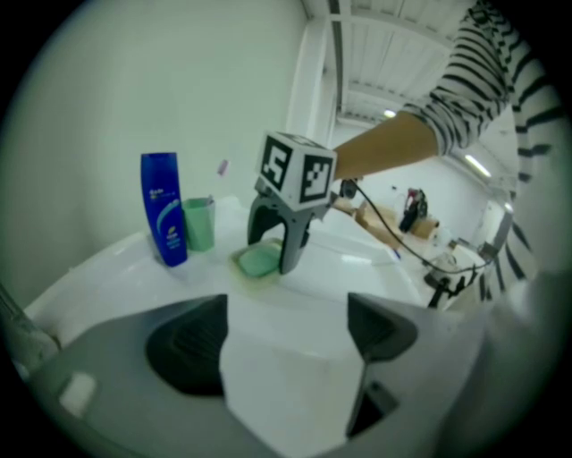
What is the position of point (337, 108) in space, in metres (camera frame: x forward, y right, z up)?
(2.689, 1.367, 3.198)

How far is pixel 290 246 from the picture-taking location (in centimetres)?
19.0

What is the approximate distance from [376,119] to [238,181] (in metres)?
4.266

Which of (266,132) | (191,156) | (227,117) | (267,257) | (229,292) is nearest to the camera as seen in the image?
(266,132)

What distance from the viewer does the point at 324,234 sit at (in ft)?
1.156

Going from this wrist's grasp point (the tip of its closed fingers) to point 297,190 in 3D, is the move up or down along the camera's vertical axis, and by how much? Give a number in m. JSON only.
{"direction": "up", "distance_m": 0.093}

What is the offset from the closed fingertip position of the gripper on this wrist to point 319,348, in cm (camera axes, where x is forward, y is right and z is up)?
(2.2, 3.4, -9.2)

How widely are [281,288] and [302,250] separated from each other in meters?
0.070

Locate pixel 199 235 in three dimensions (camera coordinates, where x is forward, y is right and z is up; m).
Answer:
(0.225, -0.158, -0.010)

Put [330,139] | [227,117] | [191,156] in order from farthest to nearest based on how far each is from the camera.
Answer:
[330,139] > [227,117] > [191,156]

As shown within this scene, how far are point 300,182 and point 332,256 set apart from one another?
226 millimetres

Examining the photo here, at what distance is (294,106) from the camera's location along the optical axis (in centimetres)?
83.9

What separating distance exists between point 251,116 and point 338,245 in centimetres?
68.6

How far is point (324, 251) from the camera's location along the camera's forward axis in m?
0.312

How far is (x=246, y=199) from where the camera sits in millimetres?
734

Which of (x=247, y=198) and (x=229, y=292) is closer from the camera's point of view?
(x=229, y=292)

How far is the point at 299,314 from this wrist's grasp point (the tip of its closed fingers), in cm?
9.0

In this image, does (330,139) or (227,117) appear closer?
(227,117)

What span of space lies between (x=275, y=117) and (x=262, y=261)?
37.19 inches

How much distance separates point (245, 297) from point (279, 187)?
15.9 centimetres

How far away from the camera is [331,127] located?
7.855ft

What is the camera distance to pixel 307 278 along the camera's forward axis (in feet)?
0.769

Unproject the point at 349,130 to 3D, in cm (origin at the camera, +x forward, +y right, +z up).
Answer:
(308.3, 180.0, 283.7)

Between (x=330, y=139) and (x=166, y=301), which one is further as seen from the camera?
(x=330, y=139)

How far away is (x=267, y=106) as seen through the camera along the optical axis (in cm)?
60.2

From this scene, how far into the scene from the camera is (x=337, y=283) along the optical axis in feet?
0.764

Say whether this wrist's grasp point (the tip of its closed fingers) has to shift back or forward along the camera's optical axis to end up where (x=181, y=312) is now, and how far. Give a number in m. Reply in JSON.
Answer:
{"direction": "back", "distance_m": 0.065}
